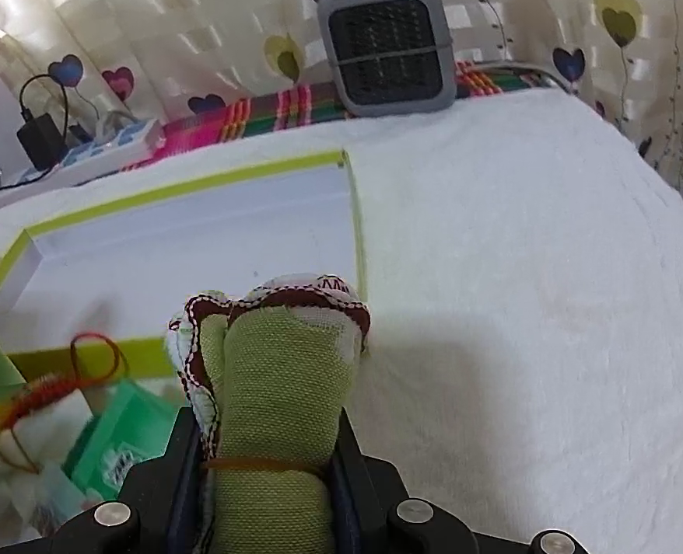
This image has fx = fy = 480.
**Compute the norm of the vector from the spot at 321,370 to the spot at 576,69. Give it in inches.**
21.7 inches

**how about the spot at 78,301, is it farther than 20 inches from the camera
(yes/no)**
no

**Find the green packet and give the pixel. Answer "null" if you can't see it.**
120,441

